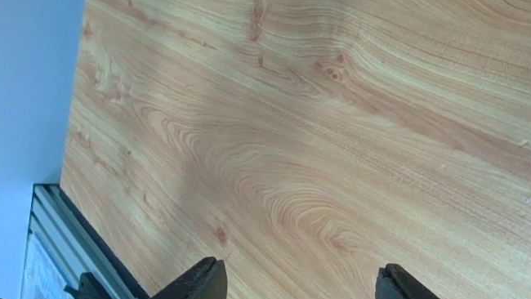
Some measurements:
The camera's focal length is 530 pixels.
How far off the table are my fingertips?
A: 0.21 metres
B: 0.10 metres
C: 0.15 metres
C
